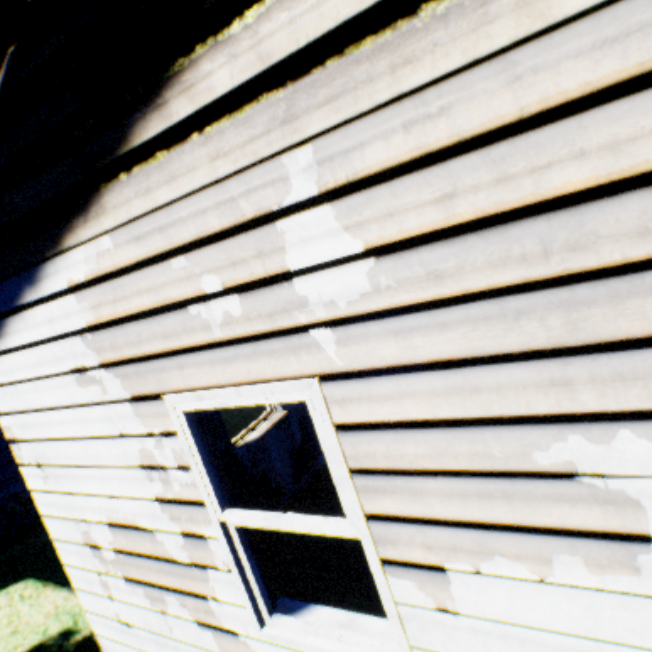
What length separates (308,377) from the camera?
7.89ft

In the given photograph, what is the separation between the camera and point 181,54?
2136mm

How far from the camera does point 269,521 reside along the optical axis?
2.85 meters

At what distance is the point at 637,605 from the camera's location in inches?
81.4

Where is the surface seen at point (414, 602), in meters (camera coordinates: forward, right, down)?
(2.56, 0.38, 1.26)

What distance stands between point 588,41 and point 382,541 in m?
2.05

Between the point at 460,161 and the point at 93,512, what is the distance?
3463 mm

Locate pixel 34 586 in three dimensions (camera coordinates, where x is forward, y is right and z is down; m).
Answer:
(6.78, -3.89, 3.48)

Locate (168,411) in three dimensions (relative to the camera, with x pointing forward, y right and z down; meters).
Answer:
(2.96, -0.90, 0.48)

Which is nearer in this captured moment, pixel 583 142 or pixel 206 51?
pixel 583 142

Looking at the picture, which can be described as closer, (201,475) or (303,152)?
(303,152)

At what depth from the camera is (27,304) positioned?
10.8 ft

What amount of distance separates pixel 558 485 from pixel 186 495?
2028mm

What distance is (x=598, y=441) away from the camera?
193 cm

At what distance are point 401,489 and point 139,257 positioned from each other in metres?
1.66

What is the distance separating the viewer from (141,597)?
3845 mm

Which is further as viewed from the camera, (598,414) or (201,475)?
(201,475)

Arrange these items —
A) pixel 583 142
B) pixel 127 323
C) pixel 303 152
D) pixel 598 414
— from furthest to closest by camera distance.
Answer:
1. pixel 127 323
2. pixel 303 152
3. pixel 598 414
4. pixel 583 142

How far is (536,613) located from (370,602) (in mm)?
2732

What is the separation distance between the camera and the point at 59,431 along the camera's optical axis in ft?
11.9

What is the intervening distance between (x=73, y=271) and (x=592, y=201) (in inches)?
101

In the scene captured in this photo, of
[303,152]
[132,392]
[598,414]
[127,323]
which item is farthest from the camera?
[132,392]

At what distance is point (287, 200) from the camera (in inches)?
84.4
